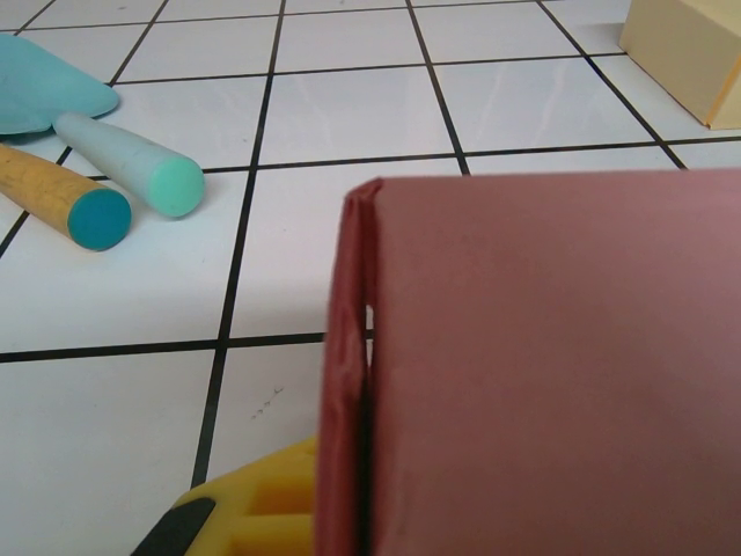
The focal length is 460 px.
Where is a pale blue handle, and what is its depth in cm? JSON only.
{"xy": [163, 176], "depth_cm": 17.7}
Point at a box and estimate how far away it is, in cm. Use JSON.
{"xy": [686, 41], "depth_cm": 23.8}
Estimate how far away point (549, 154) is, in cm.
22.0
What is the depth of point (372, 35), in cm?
31.9
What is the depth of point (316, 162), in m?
0.22
